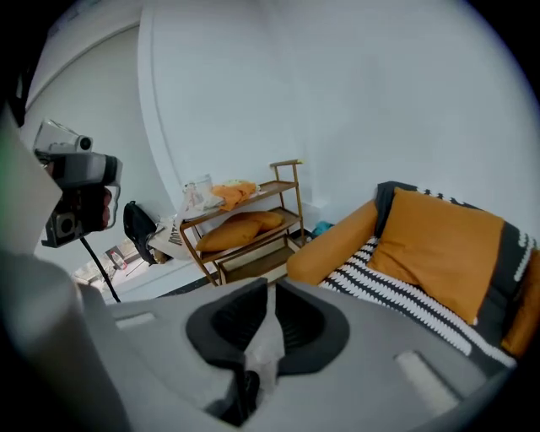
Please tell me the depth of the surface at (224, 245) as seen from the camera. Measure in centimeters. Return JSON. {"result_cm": 62.0}
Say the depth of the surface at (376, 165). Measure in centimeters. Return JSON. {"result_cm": 56.6}
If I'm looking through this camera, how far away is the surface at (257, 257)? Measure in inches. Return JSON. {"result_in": 44.8}
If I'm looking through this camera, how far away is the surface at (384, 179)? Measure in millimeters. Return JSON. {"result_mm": 556}
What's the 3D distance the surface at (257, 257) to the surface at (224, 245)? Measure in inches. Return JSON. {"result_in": 22.9}
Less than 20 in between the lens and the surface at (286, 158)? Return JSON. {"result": false}
